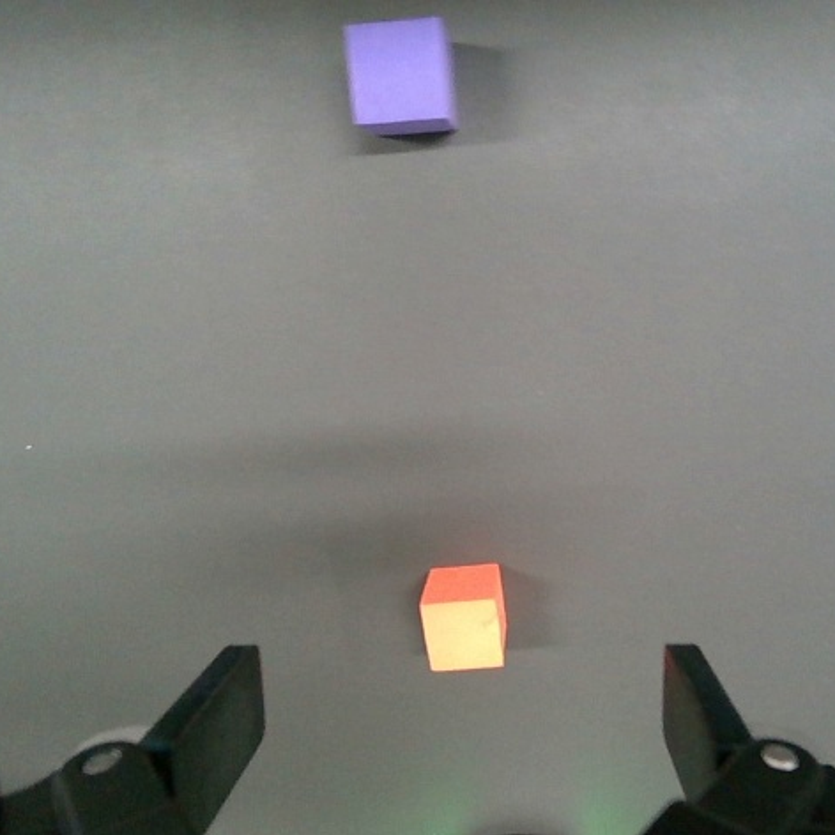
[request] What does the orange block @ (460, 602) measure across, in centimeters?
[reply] 6.6 centimeters.
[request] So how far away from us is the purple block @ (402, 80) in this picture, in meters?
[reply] 0.439 meters.
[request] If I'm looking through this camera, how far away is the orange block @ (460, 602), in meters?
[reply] 0.543 meters.
